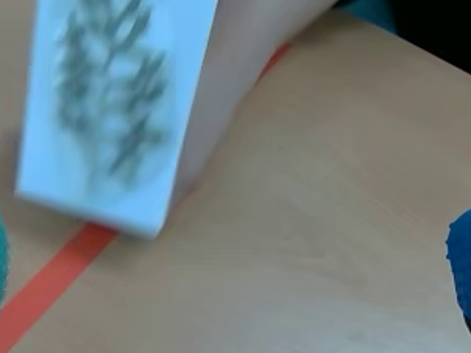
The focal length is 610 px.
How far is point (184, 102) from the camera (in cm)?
33.4
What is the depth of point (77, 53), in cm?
32.6
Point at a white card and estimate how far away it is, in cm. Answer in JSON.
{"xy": [125, 8], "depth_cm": 31.8}
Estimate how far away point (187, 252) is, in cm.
39.4
